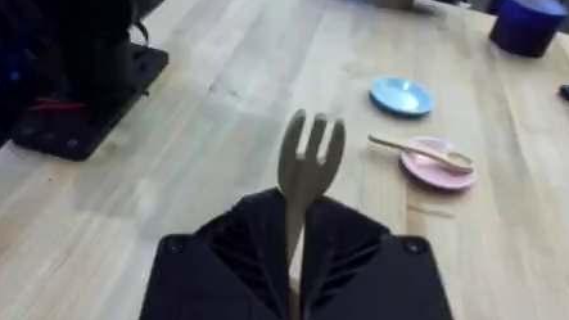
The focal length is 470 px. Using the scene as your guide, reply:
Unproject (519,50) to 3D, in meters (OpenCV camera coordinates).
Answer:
(0.375, -0.174, 0.753)

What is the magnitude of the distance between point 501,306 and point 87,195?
343 mm

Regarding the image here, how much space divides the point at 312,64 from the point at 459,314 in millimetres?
375

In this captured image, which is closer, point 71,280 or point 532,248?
point 71,280

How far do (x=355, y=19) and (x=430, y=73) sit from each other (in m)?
0.17

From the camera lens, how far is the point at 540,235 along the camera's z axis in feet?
1.43

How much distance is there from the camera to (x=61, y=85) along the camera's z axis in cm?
46.8

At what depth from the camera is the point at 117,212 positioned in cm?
37.5

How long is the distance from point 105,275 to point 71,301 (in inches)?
1.10

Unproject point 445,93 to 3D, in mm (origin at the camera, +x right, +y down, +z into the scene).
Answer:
(212, -88, 622)

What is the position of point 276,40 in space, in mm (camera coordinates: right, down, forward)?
(-11, -165, 657)

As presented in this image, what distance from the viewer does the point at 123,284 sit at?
1.071 ft

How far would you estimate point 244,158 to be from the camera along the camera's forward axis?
45.1 cm

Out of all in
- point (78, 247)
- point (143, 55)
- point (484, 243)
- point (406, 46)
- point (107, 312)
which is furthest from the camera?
point (406, 46)

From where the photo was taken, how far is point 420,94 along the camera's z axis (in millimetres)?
588

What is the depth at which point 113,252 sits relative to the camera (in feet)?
1.13

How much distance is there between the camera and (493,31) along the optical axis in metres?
0.78

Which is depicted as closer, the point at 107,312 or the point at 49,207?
the point at 107,312

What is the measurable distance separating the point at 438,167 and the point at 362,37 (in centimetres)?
30.4

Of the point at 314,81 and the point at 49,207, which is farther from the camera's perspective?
the point at 314,81

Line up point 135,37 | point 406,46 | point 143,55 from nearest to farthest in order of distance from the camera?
point 143,55 → point 135,37 → point 406,46

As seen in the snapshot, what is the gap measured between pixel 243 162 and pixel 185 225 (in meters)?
0.10

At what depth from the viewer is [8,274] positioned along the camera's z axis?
319 mm
